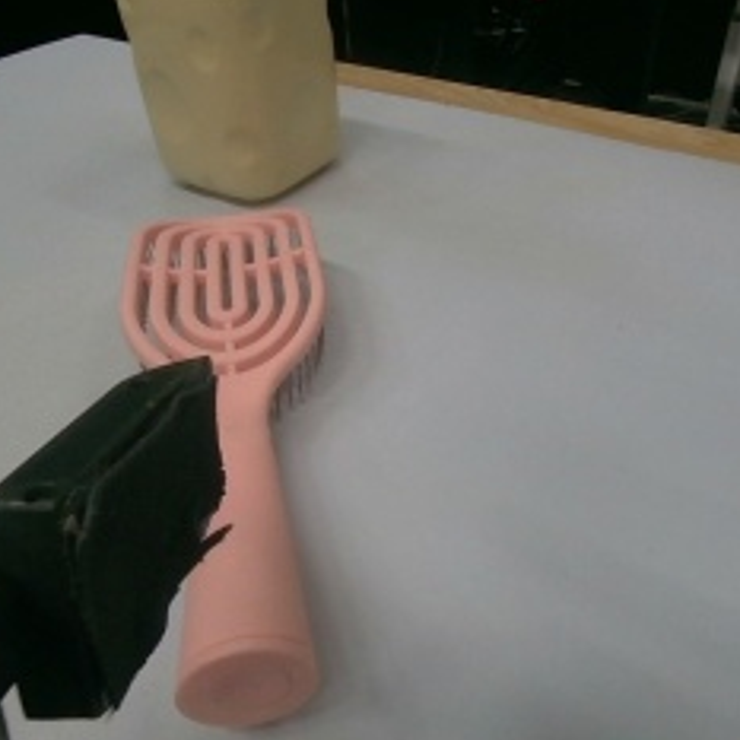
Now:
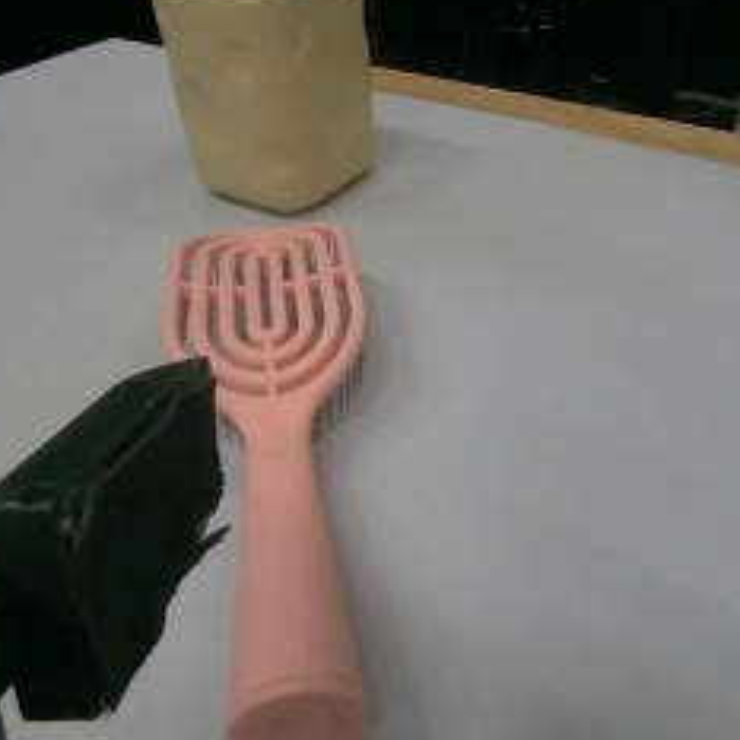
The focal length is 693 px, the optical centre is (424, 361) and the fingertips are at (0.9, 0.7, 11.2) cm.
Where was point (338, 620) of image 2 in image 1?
[290, 586]
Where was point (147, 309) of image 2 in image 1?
[111, 298]
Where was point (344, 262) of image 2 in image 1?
[305, 245]
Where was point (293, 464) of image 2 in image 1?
[250, 439]
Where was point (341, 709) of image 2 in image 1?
[291, 670]
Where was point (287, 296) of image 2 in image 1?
[248, 279]
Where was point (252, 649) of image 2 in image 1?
[204, 615]
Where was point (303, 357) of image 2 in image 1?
[261, 337]
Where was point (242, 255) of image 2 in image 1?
[204, 239]
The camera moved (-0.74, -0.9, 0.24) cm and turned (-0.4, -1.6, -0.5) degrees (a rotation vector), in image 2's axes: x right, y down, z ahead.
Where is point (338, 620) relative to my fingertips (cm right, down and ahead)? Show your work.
Match in image 1: (290, 586)
Lens distortion: small
With the camera's turn undone = (290, 586) rotated by (0.4, 1.6, 0.5) degrees = (308, 578)
Parallax in y = 578 - 620 = -42 px
Pixels from centre = 578 - 361 = 217 px
Depth = (focal length * move down - pixels from centre * move ahead) / parallax = (693 * (-0.9) - 217 * 0.24) / (-42) = (-623.7 - 52.08) / (-42) = -675.78 / (-42) = 16.1 cm
Right of the camera = (x - centre x) * depth / focal length = (338 - 424) * 16.1 / 693 = -2.0 cm
Down from the camera = (y - centre y) * depth / focal length = (620 - 361) * 16.1 / 693 = 6.0 cm
From the fingertips = (right, down, depth) - fingertips = (-2.0, 6.0, 16.1) - (0.9, 0.7, 11.2) = (-2.9, 5.3, 4.9) cm
Would the fingertips close on that exact spot? no
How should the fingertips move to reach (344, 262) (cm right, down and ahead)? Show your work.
Match in image 1: (305, 245)
Lens distortion: small
With the camera's turn undone = (305, 245) rotated by (0.4, 1.6, 0.5) degrees = (326, 240)
Parallax in y = 240 - 262 = -22 px
Pixels from centre = 240 - 361 = -121 px
Depth = (focal length * move down - pixels from centre * move ahead) / parallax = (693 * (-0.9) - (-121) * 0.24) / (-22) = (-623.7 - (-29.04)) / (-22) = -594.66 / (-22) = 27.0 cm
Right of the camera = (x - centre x) * depth / focal length = (344 - 424) * 27.0 / 693 = -3.1 cm
Down from the camera = (y - centre y) * depth / focal length = (262 - 361) * 27.0 / 693 = -3.9 cm
From the fingertips = (right, down, depth) - fingertips = (-3.1, -3.9, 27.0) - (0.9, 0.7, 11.2) = (-4.0, -4.6, 15.8) cm
Would the fingertips close on that exact spot? no
